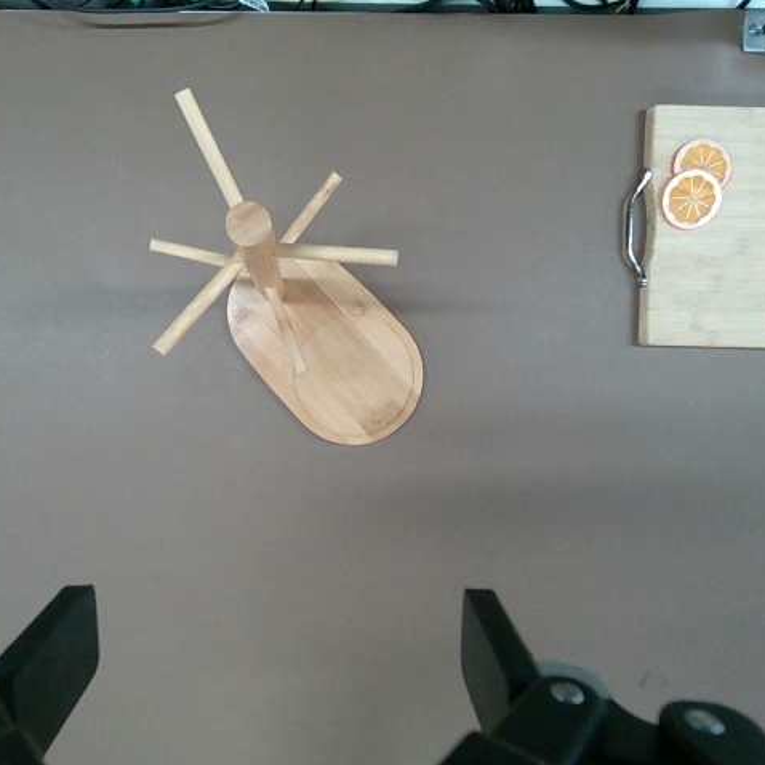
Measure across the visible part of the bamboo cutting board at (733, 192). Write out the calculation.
Real size ≈ 23.6 cm
Edges: (731, 347), (735, 108)
Size in the image = √((735 − 731)² + (347 − 108)²) = 239 px
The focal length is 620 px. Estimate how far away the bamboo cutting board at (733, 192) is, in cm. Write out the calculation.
Distance from the camera = focal length × real size / size in the image = 620 × 23.6 / 239 = 61.2 cm
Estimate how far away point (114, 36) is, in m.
0.601
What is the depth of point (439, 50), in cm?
61.3
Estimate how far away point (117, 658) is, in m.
0.628
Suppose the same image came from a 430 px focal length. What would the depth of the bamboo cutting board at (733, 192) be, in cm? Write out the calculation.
Distance from the camera = focal length × real size / size in the image = 430 × 23.6 / 239 = 42.5 cm
